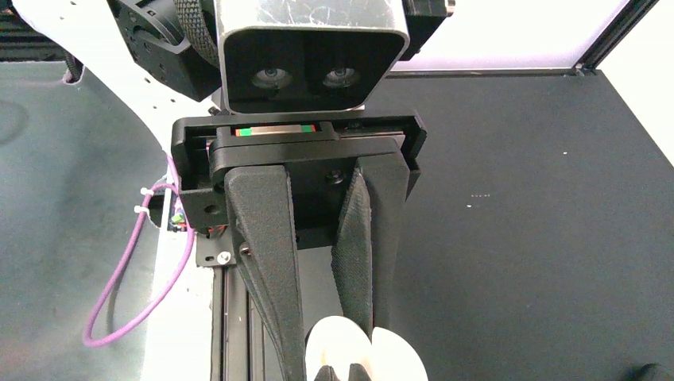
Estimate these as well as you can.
Which is farther from the spot the photo was taken from, the case at 397,357 or the spot at 55,79? The spot at 55,79 is deeper.
Report the depth value at the spot at 174,245. Give it in millimeters. No need to be exact. Roughly 445 mm from the viewpoint.
Out of the spot at 243,122 and the spot at 323,310, which one is the farther away? Looks like the spot at 323,310.
Estimate how far from the lens the spot at 473,140 is. Give it in millimeters. No need to be exact. It's roughly 587 mm from the lens.
depth of the spot at 232,119
Give it in millimeters. No need to be exact. About 130 mm.
Kindly provide the distance between the spot at 174,245 and the case at 397,357. Give it in millimeters. No need to be exact. Just about 396 mm.
I'd like to know the distance between the spot at 243,122 and the spot at 232,119. Give it in millimeters. No need to be exact. Just about 4 mm.
